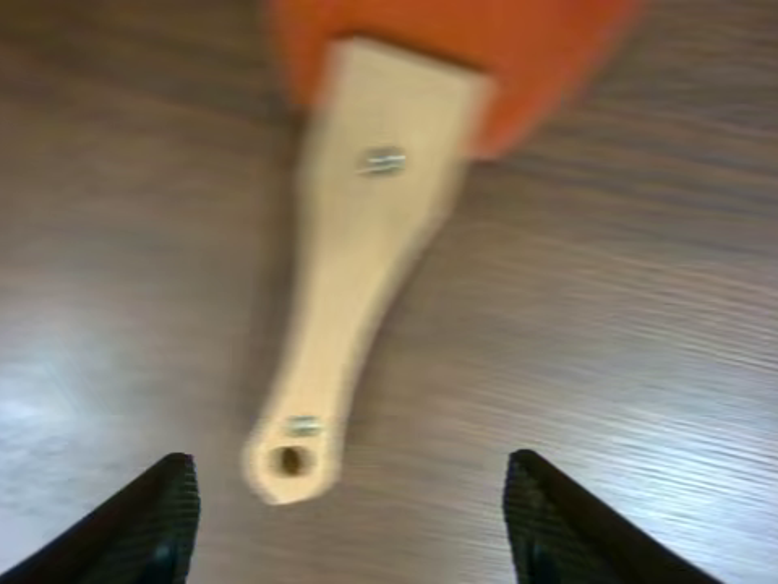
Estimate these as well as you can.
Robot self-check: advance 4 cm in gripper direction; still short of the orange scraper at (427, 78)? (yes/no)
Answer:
yes
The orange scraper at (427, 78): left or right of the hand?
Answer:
Right.
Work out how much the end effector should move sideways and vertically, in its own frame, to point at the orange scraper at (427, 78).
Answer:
1.7 cm right; 6.3 cm up.
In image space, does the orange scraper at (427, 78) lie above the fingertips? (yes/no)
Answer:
Yes.
